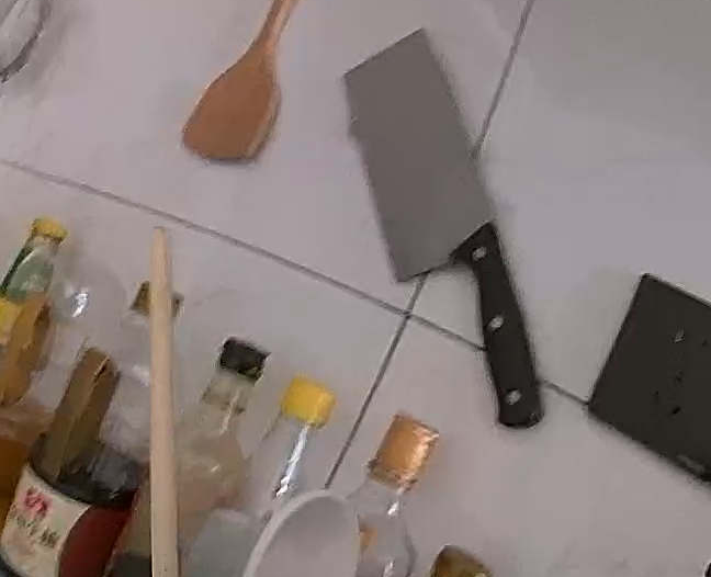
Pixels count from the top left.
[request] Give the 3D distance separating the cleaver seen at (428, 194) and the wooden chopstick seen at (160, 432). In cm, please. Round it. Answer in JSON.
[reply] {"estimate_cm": 35}
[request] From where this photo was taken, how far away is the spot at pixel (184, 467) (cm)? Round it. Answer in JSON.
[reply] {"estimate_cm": 44}
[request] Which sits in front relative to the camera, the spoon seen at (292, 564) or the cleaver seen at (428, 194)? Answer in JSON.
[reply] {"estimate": "spoon"}
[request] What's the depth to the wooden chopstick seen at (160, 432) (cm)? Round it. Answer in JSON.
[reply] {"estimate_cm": 14}
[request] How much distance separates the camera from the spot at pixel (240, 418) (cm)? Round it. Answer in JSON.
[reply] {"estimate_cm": 46}
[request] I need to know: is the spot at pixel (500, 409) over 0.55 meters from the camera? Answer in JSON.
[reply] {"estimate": false}
